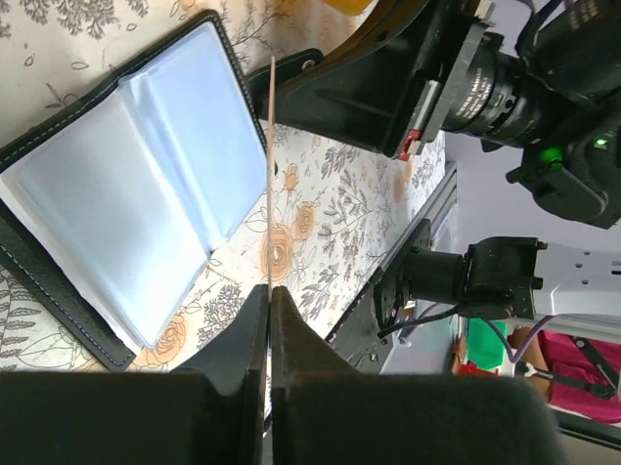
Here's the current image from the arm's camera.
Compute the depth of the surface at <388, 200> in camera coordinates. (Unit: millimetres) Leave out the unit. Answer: 490
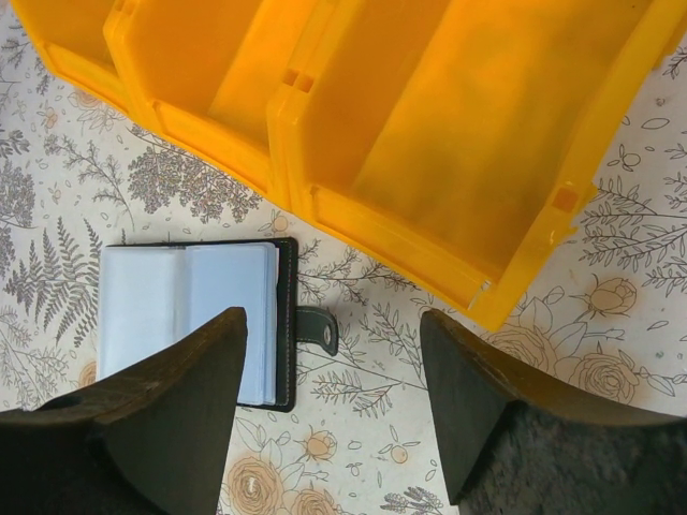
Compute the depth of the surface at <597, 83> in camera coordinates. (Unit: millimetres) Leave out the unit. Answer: 227
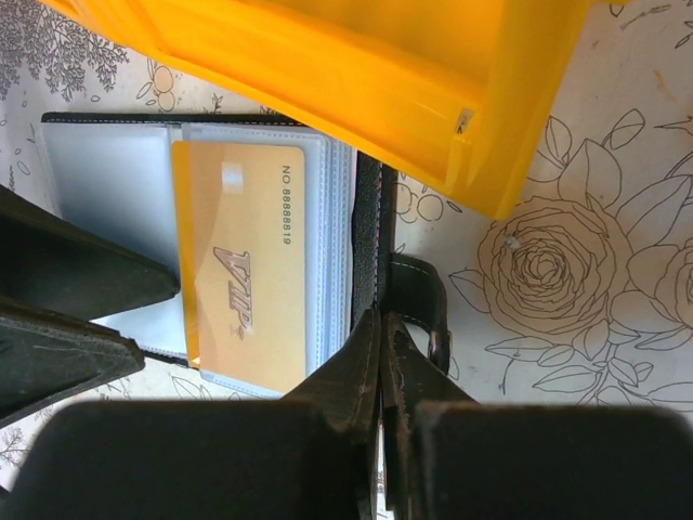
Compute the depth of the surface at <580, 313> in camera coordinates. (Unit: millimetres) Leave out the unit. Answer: 124
